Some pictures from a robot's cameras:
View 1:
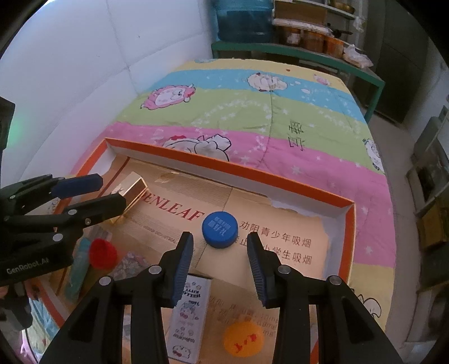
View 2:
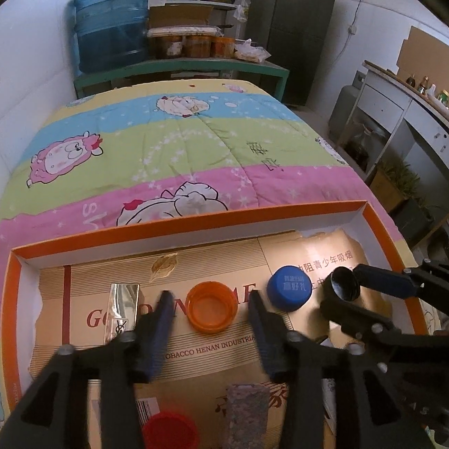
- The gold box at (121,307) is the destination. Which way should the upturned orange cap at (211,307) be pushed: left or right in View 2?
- left
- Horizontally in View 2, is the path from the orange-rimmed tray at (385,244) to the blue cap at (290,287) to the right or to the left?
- left
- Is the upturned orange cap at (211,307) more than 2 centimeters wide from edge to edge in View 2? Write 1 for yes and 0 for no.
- 1
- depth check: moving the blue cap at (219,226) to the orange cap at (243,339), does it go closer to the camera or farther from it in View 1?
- closer
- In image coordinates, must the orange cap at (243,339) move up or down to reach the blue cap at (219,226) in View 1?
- up
